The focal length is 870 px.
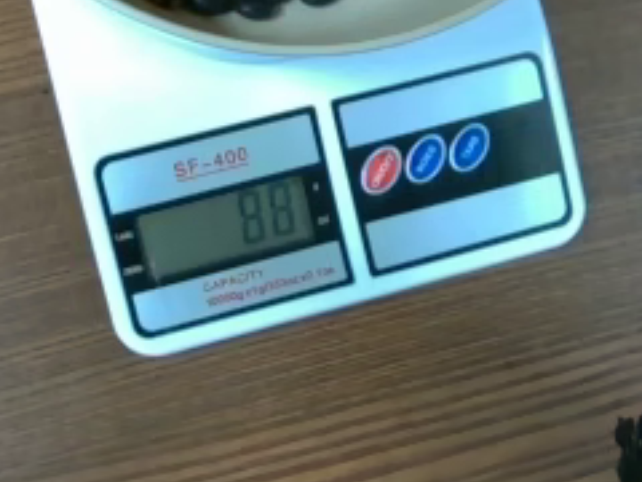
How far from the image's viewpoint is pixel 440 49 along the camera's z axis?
266 millimetres

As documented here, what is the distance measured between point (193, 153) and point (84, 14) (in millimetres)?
52

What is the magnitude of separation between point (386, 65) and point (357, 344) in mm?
90

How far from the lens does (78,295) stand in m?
0.271

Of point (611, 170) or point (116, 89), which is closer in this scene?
point (116, 89)

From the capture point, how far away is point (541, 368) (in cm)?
30.0

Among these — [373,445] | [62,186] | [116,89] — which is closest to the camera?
[116,89]

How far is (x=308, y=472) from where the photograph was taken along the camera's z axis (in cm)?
28.6

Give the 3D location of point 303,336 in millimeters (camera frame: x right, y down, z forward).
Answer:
(-6, 30, 285)

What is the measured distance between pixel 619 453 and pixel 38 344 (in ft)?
0.635

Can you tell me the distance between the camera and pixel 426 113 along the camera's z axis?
0.268 m

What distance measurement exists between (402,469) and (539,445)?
0.046 meters

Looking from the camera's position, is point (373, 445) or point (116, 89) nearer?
point (116, 89)

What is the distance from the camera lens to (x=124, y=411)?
27.5 cm

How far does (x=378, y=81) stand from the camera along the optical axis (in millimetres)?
263

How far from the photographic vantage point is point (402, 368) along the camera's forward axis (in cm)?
29.1

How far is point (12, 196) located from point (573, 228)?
0.582 feet

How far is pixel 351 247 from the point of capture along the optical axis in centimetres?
26.9

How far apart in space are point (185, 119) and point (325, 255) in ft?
0.194

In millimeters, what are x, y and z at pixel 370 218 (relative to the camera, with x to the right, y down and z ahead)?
(14, -7, 269)

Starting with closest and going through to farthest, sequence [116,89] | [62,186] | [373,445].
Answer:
1. [116,89]
2. [62,186]
3. [373,445]

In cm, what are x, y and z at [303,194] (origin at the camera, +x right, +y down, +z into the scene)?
(-0.6, -1.4, 26.4)

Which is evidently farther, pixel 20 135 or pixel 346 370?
pixel 346 370
